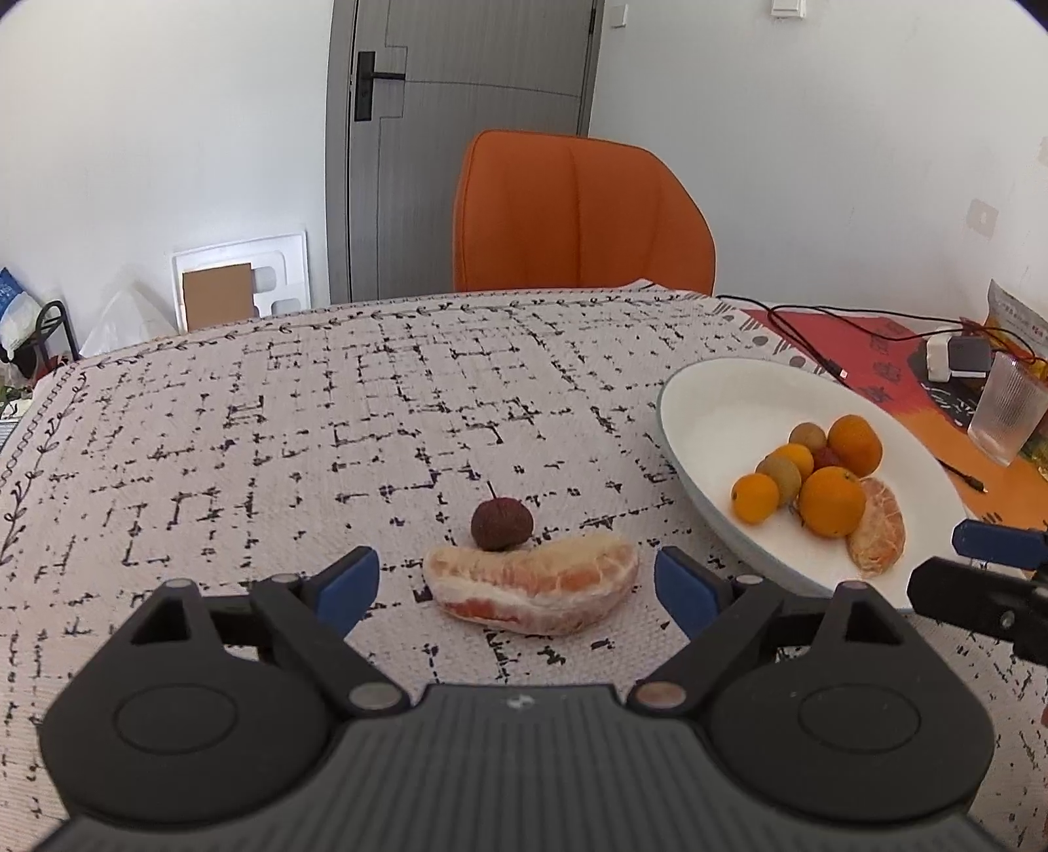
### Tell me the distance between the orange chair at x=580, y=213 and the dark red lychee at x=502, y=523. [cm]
67.3 centimeters

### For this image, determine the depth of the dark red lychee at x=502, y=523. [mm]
199 millimeters

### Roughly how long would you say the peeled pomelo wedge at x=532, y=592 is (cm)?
8.0 centimeters

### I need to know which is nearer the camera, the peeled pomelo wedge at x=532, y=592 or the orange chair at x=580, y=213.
the peeled pomelo wedge

